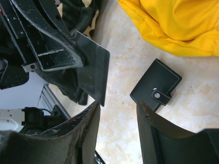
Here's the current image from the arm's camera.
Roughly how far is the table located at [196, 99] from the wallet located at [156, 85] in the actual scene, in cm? I get 8.0 cm.
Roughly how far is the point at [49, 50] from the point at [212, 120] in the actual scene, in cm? I get 27.3 cm.
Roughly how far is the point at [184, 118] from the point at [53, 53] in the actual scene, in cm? I get 24.5 cm.
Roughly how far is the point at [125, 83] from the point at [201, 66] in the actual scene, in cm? I get 18.7 cm.
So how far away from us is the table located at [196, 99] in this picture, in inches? Roughly 9.9 in.
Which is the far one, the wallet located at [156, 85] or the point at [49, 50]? the wallet located at [156, 85]
